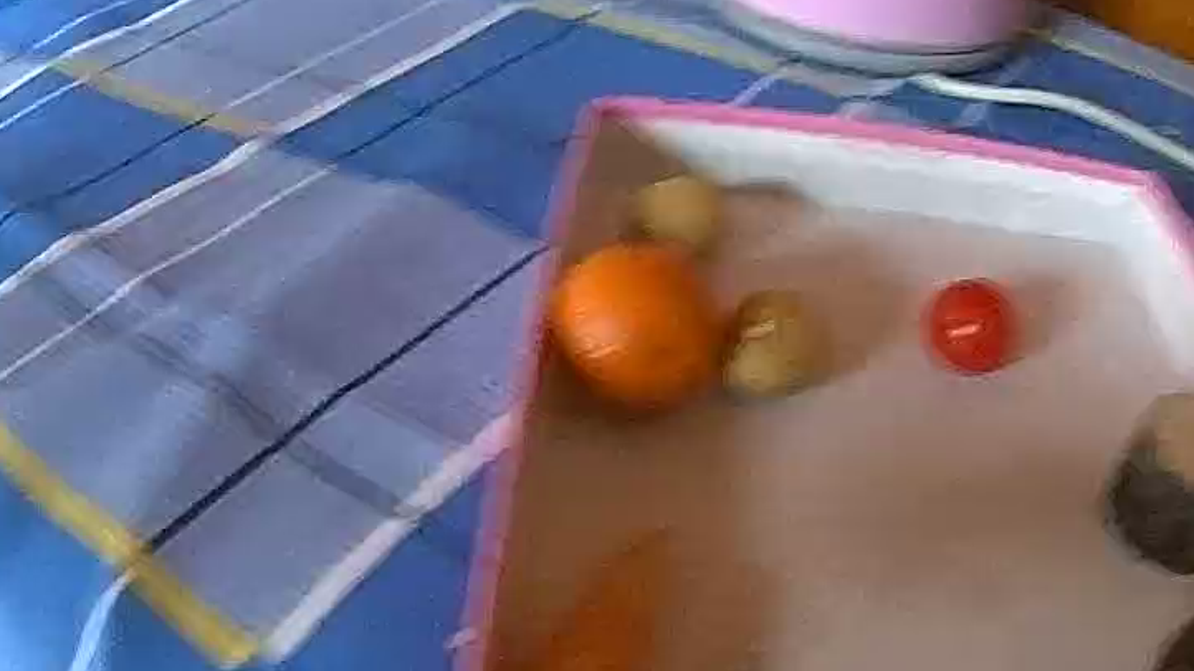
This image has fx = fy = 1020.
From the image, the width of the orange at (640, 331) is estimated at 3 centimetres.
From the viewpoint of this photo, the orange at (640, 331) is 22 centimetres away.
